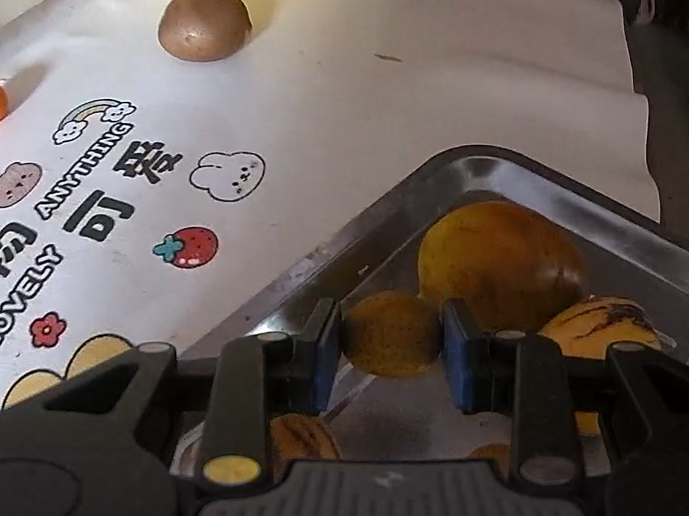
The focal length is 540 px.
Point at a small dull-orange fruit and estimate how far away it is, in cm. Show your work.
Pixel: (391, 334)
Endpoints: (387, 378), (395, 290)
Span in pixels = sqrt((395 - 387)^2 + (378 - 290)^2) = 88 px
Physical span ≈ 2.5 cm
Depth = focal length * physical span / span in pixels = 540 * 2.5 / 88 = 15.3 cm
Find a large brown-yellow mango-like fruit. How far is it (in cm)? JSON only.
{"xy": [502, 261], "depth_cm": 19.1}
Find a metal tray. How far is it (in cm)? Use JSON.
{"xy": [663, 254], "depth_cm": 24.0}
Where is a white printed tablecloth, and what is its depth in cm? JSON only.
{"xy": [386, 86], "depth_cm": 35.7}
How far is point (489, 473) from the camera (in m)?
0.057
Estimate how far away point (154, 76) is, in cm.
34.8
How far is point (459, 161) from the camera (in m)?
0.279
